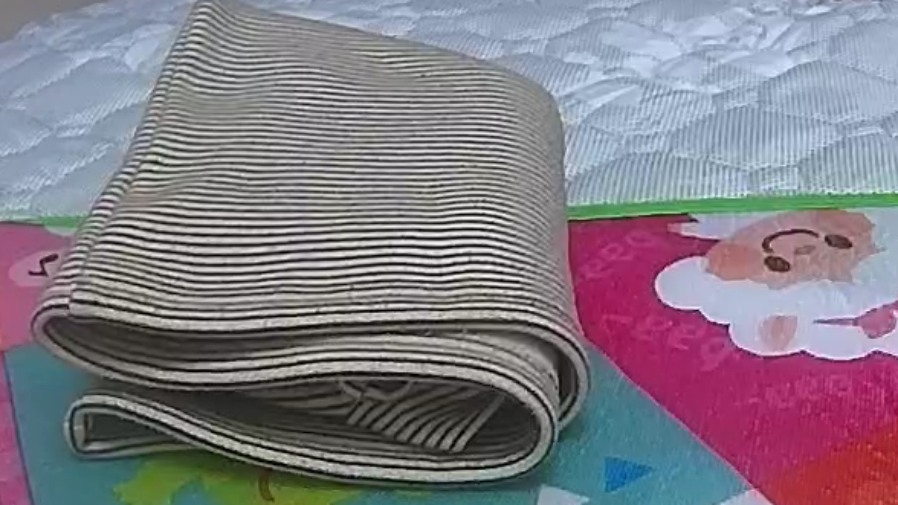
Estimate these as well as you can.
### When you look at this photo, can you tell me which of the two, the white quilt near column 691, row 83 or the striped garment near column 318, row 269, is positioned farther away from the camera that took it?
The white quilt

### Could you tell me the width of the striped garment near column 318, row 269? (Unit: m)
0.153 m

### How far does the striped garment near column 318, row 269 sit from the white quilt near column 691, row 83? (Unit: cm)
31.6 cm

